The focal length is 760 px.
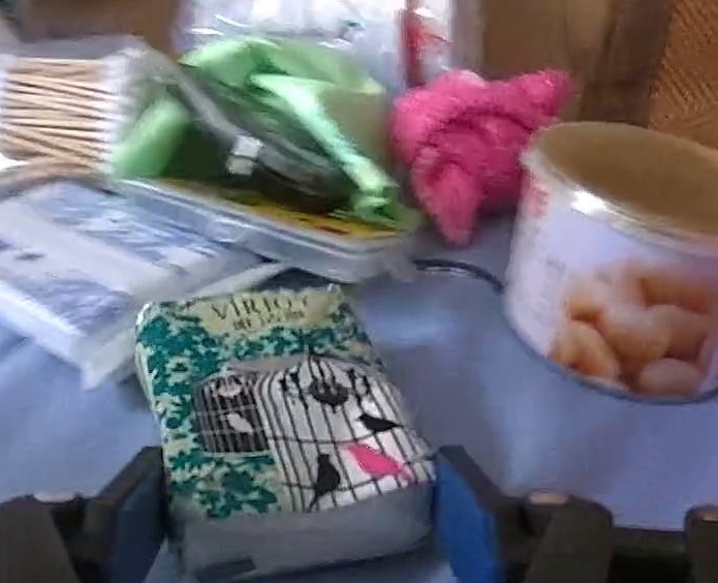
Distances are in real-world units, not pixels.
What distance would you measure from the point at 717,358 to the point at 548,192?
71mm

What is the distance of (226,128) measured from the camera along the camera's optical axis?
0.262 m

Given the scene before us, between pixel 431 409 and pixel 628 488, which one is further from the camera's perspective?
pixel 431 409

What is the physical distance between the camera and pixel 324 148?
0.267 meters

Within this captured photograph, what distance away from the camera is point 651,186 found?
21.8cm

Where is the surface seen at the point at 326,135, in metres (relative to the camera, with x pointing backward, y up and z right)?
(-0.265, 0.054, -0.011)

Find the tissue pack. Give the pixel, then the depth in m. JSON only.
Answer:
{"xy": [281, 419], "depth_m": 0.149}

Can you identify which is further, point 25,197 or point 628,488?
point 25,197

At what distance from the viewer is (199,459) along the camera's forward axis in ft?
0.454

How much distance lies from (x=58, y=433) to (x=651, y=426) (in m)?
0.164

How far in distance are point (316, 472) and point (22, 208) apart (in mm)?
175

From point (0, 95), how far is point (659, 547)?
29.1 centimetres

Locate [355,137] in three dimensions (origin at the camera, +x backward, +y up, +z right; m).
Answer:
(-0.270, 0.054, -0.001)

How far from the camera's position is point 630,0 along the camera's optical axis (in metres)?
0.387

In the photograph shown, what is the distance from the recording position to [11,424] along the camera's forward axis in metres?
0.190

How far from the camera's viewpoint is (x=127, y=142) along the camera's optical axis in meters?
0.271

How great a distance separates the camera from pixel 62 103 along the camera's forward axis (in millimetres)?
280

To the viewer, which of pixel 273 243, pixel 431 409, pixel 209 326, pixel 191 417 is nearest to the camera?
pixel 191 417
